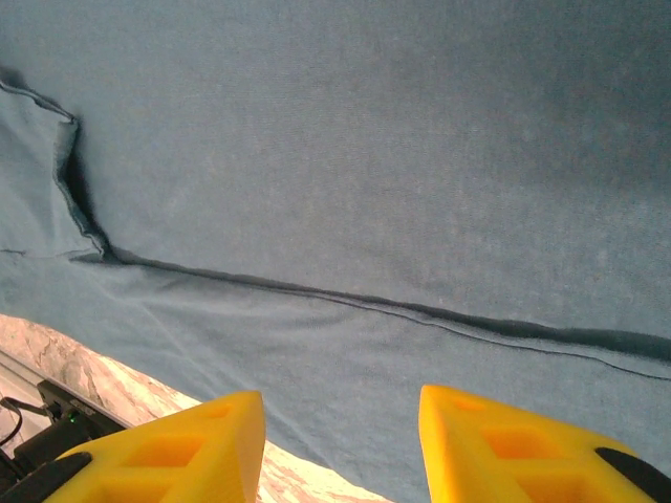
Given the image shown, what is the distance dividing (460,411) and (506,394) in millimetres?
104

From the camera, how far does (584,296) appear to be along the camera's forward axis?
0.14 metres

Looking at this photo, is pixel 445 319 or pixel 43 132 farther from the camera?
pixel 43 132

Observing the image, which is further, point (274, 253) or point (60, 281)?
point (60, 281)

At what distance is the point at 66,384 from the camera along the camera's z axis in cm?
46.5

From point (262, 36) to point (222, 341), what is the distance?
178 millimetres

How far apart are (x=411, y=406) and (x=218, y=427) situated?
5.60 inches

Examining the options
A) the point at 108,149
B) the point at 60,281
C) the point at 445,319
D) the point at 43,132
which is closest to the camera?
the point at 445,319

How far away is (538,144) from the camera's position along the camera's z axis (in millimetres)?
128

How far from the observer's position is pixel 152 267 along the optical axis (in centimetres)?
27.4

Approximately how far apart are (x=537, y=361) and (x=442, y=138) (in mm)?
90

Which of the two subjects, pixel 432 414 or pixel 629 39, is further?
pixel 629 39

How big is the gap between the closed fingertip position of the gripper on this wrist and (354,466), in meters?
0.17

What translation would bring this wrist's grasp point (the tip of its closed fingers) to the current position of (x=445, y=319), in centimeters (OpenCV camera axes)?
(4.4, -0.8, 7.6)

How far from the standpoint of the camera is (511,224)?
0.14 meters

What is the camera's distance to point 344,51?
0.15m

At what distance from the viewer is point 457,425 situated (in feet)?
0.23

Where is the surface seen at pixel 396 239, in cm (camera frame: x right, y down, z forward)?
(2.4, -0.5, 16.7)

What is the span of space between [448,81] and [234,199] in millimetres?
119

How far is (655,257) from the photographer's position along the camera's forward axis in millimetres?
122

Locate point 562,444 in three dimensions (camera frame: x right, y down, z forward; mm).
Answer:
(36, 31, 64)

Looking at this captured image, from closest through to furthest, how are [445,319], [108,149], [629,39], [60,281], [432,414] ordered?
1. [432,414]
2. [629,39]
3. [445,319]
4. [108,149]
5. [60,281]

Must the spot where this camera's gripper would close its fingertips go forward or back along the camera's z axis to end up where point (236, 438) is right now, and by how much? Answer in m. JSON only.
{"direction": "back", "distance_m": 0.021}

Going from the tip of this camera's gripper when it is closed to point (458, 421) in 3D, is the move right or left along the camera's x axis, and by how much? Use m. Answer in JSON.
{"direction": "right", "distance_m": 0.021}

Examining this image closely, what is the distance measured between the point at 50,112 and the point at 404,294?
0.848 feet

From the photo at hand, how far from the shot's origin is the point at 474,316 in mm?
161

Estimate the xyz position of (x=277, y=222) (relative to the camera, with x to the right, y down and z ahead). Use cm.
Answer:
(-2.9, -1.4, 19.8)
